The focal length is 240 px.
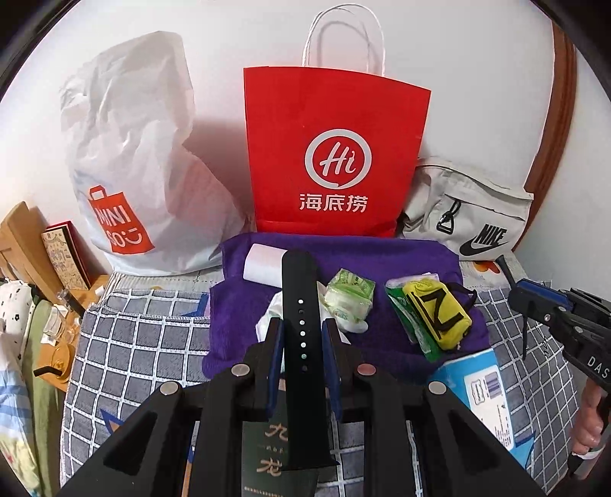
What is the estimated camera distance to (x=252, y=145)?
25.7 cm

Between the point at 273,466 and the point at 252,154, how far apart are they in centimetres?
32.6

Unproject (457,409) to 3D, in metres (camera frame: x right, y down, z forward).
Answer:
(0.050, 0.046, 0.052)

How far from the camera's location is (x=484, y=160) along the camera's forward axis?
1.237 feet

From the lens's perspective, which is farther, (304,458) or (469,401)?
(469,401)

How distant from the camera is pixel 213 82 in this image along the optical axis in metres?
0.26

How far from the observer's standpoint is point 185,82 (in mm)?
165

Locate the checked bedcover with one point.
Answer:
(145, 344)

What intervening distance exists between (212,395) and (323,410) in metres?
0.06

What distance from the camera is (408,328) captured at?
27.4 centimetres

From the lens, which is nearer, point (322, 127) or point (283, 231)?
point (322, 127)

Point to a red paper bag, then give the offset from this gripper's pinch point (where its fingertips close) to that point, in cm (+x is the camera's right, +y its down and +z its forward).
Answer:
[336, 153], offset (4.3, -17.3, 13.5)

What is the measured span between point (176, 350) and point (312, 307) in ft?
0.72

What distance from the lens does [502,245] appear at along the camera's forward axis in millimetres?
354

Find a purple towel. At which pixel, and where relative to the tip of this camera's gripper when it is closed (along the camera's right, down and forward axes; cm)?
(401, 264), offset (16.2, -3.7, 22.7)

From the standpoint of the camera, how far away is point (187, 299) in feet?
0.98

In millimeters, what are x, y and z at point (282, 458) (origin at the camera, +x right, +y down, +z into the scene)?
(-15, 150, 137)

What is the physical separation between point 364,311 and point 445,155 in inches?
14.84

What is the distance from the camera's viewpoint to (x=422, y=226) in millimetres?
371

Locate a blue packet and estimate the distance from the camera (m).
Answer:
(481,394), 0.168 m

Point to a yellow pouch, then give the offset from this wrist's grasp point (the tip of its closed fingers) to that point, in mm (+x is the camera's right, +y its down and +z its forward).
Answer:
[439, 312], offset (185, 27, 142)

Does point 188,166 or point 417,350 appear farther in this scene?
point 417,350

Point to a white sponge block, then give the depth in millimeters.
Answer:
(264, 264), 277 millimeters
